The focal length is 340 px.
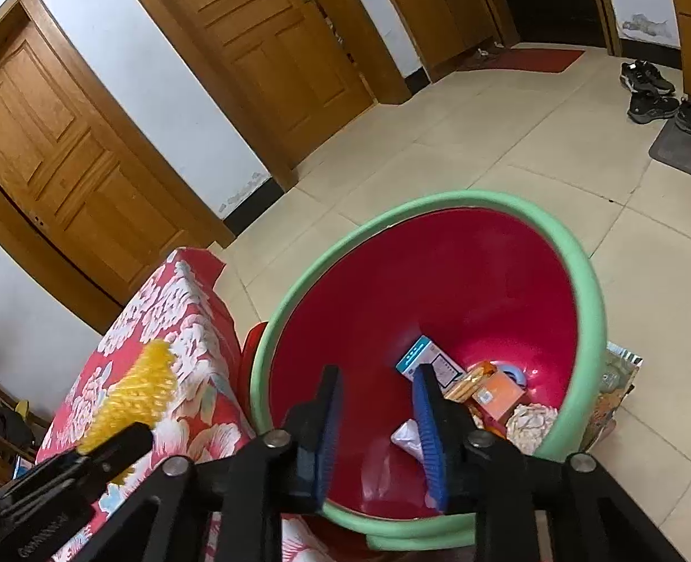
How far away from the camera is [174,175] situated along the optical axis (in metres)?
1.49

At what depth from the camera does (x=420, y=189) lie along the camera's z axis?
47.87 inches

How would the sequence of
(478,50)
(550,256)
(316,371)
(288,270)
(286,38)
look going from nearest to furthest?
(550,256) < (316,371) < (288,270) < (286,38) < (478,50)

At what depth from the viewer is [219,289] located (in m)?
1.54

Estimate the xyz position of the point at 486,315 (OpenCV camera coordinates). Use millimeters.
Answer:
(150, 37, 345)

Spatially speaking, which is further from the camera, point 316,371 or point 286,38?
point 286,38

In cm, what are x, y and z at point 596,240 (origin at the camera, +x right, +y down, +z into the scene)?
(63.5, -10.8, 69.7)

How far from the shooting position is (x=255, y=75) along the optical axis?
1.64m

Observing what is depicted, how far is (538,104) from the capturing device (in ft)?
3.92

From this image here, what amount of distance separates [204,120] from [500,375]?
1.66 metres

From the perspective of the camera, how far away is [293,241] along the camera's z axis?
4.737ft

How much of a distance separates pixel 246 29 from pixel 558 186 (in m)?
1.77

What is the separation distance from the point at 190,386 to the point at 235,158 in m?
1.61

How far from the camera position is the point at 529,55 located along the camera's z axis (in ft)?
5.21

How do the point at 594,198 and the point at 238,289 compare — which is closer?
the point at 594,198

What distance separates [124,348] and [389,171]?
1264 millimetres

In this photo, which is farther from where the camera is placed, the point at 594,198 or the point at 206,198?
the point at 206,198

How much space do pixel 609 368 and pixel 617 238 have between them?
21.90 inches

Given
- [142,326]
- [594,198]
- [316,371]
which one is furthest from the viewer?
[594,198]

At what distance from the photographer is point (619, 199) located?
71.6cm

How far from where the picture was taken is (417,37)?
1.68 meters

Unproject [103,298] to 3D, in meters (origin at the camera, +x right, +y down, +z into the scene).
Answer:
(-1.502, 0.098, 1.734)

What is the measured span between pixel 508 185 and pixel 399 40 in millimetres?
1337
